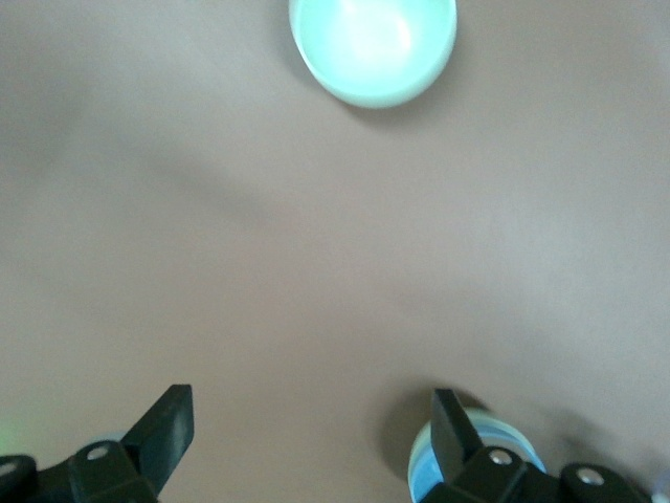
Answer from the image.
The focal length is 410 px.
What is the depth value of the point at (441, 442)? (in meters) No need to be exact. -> I'd estimate 0.13 m.
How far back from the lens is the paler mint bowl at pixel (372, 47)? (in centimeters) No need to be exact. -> 37 cm, roughly.
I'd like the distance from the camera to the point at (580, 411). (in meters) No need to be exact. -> Looks like 0.45 m.
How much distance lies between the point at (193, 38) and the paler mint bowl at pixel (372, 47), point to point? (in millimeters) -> About 175 mm, straight-line.
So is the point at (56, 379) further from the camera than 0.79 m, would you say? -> no
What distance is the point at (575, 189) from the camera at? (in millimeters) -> I'd estimate 406 mm.
